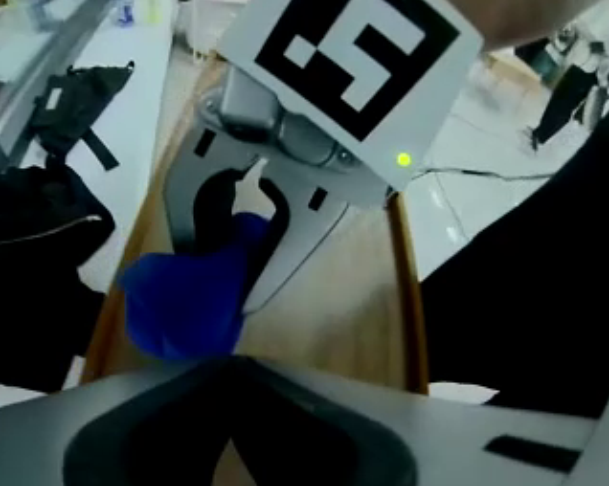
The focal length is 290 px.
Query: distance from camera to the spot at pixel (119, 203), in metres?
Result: It's about 0.532 m away.
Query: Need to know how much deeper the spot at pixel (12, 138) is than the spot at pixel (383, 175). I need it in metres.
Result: That's about 0.318 m.
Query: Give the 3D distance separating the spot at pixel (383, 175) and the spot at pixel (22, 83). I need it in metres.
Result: The distance is about 1.043 m.
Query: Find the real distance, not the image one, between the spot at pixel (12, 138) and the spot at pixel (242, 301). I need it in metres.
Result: Best guess: 0.749 m.
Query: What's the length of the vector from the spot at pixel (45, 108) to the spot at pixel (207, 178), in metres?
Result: About 0.747 m apart.
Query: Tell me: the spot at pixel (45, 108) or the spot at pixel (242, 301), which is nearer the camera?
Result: Should be the spot at pixel (242, 301).
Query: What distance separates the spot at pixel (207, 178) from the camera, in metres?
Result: Looks like 0.145 m.
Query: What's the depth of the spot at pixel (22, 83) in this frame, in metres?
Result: The depth is 0.517 m.
